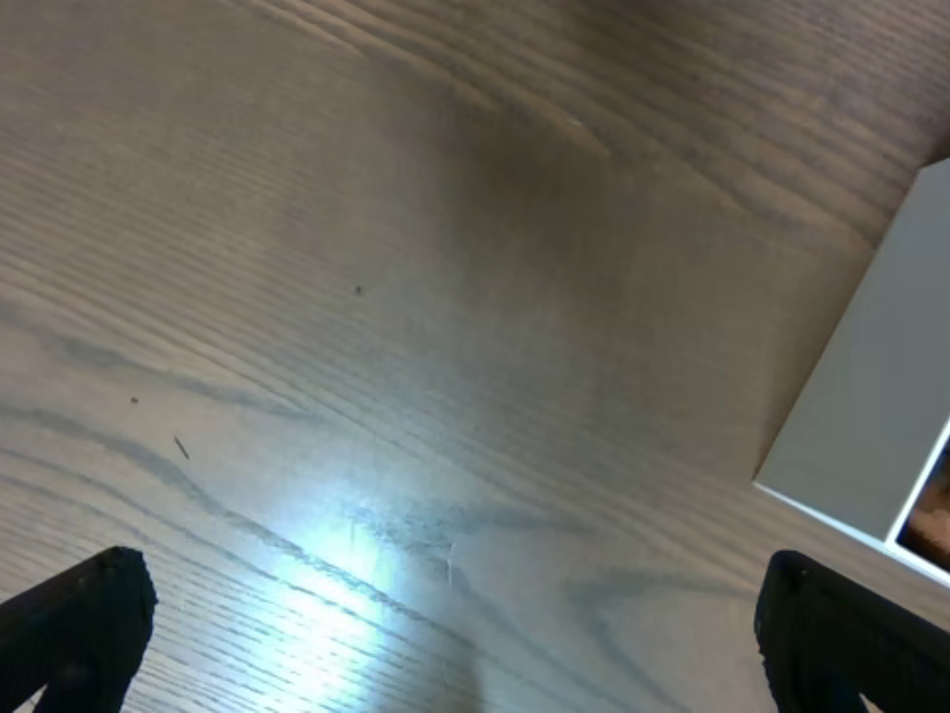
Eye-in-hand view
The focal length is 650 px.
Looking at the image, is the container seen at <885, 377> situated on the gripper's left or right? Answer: right
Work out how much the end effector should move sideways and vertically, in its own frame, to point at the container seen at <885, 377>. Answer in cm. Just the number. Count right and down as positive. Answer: [18.5, 5.3]
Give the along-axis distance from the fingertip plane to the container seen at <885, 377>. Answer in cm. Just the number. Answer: 16.6
